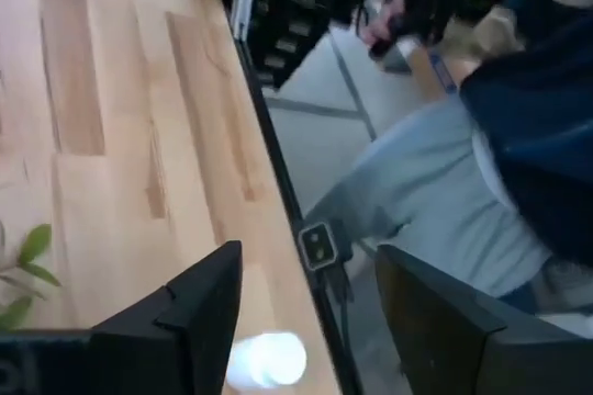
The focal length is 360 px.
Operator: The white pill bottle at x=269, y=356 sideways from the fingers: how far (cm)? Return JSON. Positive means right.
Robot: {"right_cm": -2.0}
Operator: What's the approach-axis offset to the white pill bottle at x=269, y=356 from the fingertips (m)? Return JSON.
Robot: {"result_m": 0.108}
